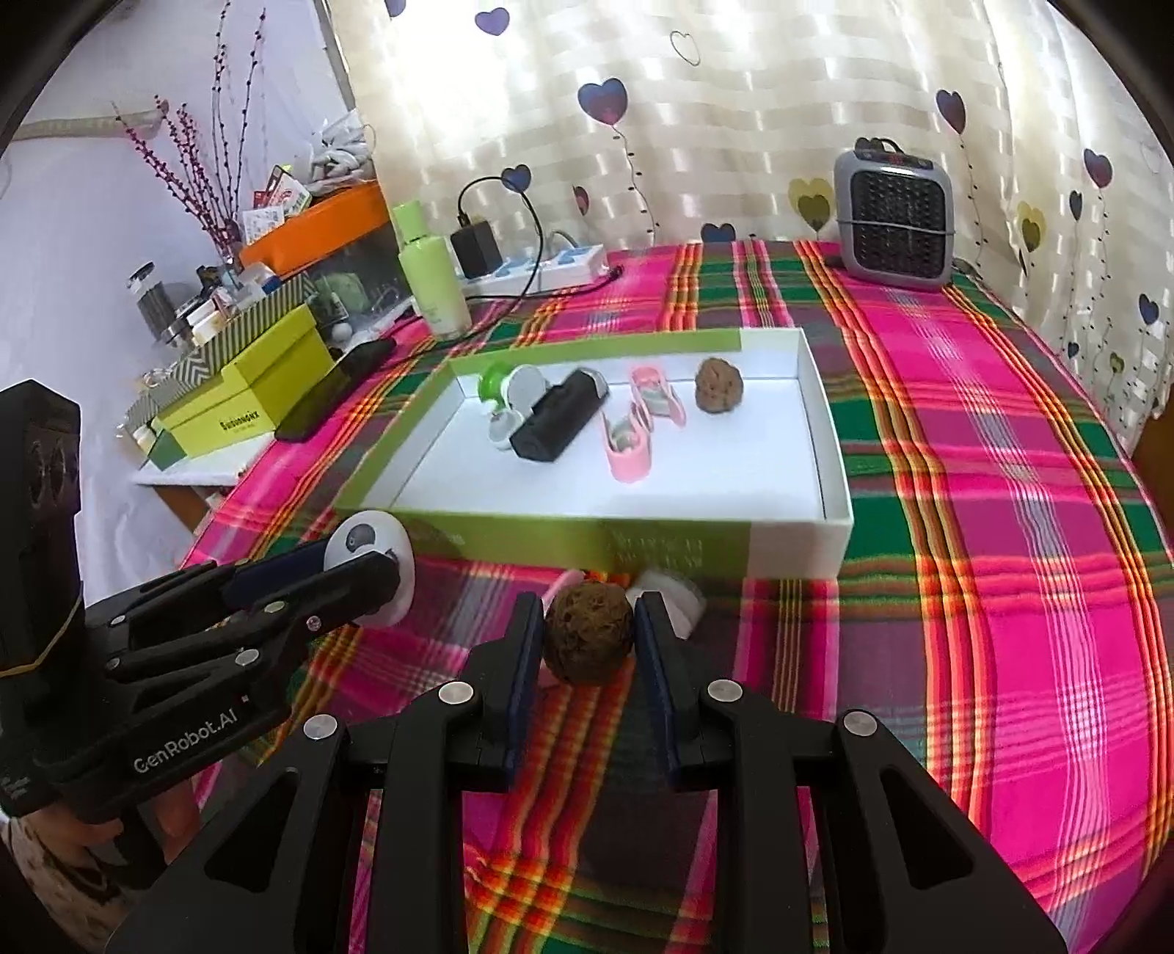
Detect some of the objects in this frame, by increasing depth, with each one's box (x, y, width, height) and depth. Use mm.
1. white green box: [336, 329, 517, 249], 197 mm
2. pink plastic clip: [601, 401, 51, 82], 224 mm
3. pink plastic clip: [630, 365, 56, 62], 253 mm
4. gray portable heater: [834, 147, 120, 142], 264 mm
5. light green bottle: [392, 200, 80, 139], 377 mm
6. yellow-green box: [156, 305, 177, 151], 391 mm
7. white power strip: [462, 245, 146, 51], 441 mm
8. orange box: [240, 182, 150, 98], 470 mm
9. black power adapter: [451, 219, 52, 61], 474 mm

